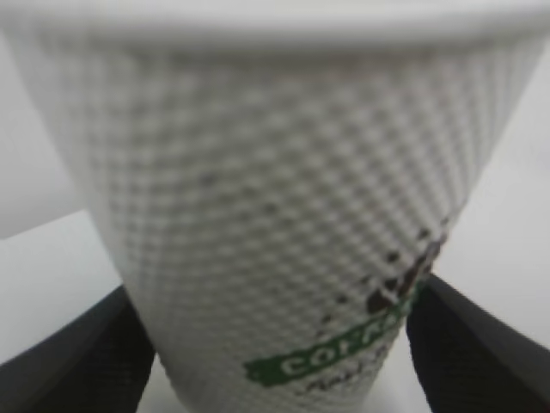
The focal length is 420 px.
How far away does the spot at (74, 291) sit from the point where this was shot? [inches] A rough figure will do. 6 in from the camera.
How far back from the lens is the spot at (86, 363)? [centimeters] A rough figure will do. Roughly 8 cm.
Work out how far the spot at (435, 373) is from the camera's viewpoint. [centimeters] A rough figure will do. Its depth is about 10 cm.
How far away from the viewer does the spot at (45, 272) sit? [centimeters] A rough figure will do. Approximately 16 cm.
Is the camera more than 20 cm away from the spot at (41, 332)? no
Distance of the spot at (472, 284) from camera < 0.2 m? yes
